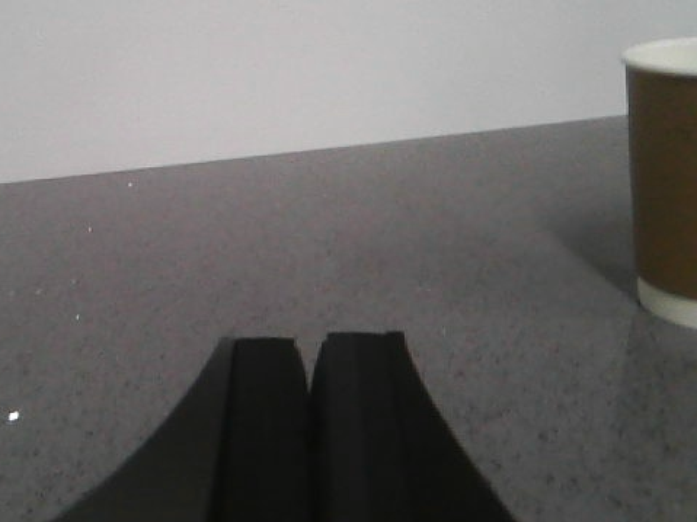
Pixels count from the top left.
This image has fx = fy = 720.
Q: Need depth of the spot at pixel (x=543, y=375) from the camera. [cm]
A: approximately 33.5 cm
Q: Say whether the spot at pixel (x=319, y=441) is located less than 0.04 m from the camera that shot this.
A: no
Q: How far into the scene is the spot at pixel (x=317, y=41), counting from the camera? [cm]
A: approximately 66.9 cm
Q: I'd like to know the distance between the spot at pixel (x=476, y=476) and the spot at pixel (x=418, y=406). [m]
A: approximately 0.015 m
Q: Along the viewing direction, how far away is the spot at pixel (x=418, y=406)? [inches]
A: approximately 3.9 in
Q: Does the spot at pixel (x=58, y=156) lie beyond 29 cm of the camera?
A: yes
